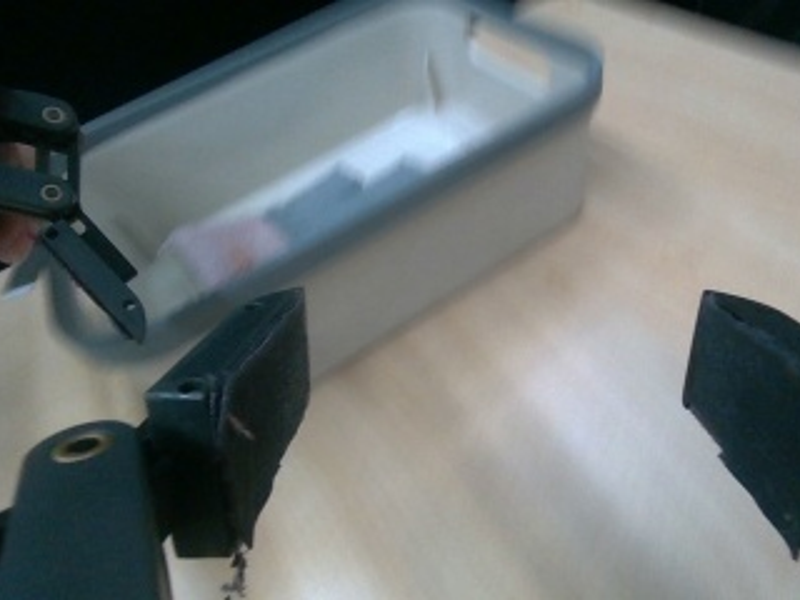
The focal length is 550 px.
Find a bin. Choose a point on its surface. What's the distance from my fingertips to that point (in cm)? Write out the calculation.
Where the fingertips would meet: pixel (487, 331), depth ≈ 11.2 cm
Bin: pixel (441, 188), depth ≈ 22.7 cm
Ahead = object depth - fingertip depth = 22.7 - 11.2 = 11.5 cm
Right of the fingertips ≈ -1.0 cm
Down from the fingertips ≈ -5.3 cm
Total distance = √(ahead² + right² + down²) = √(11.5² + (-1.0)² + (-5.3)²) = 12.7 cm
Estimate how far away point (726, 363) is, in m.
0.089
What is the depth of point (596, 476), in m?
0.221
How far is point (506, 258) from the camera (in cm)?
29.6
